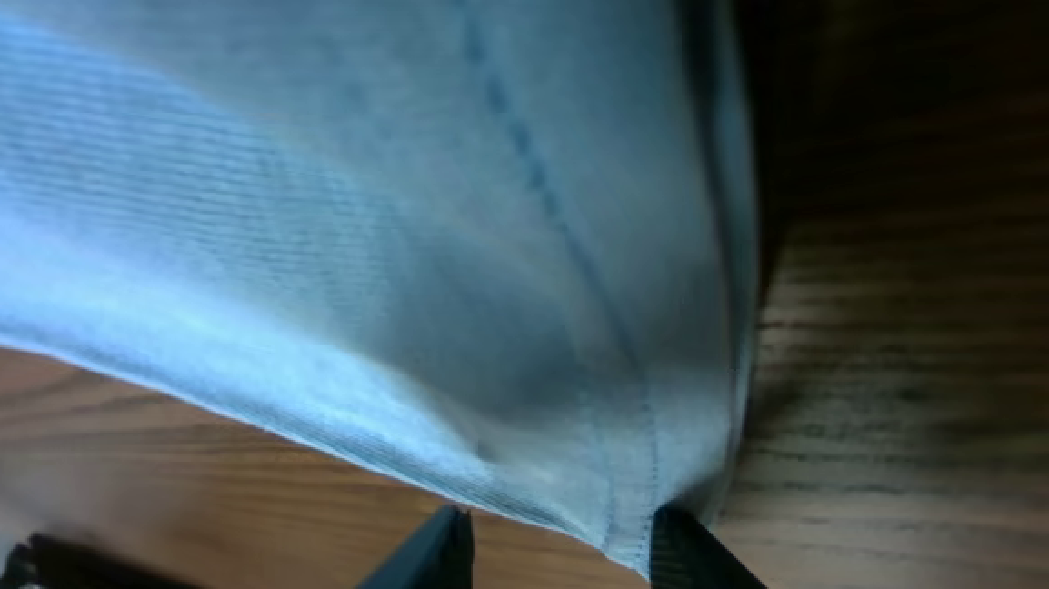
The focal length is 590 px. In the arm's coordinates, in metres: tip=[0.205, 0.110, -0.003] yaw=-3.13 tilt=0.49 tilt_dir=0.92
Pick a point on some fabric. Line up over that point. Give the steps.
Fabric: at (453, 284)
Going straight down, the gripper lands at: (575, 491)
Offset right in the image ≈ -0.018 m
Offset up in the image ≈ 0.041 m
Image right, in the arm's axes = (cos(yaw), sin(yaw)) = (cos(-3.13), sin(-3.13)) = (-1.000, -0.012)
Image up, in the arm's axes = (-sin(yaw), cos(yaw)) = (0.012, -1.000)
Move = offset right × image right + offset up × image up = -0.018 × (-1.000, -0.012) + 0.041 × (0.012, -1.000) = (0.018, -0.041) m
Target = tip + move = (0.205, 0.110) + (0.018, -0.041) = (0.223, 0.069) m
Length of the move = √(0.018² + (-0.041)²) = 0.045 m
Lined up before moving (within 0.02 m)? 0.045 ≥ 0.02, so no
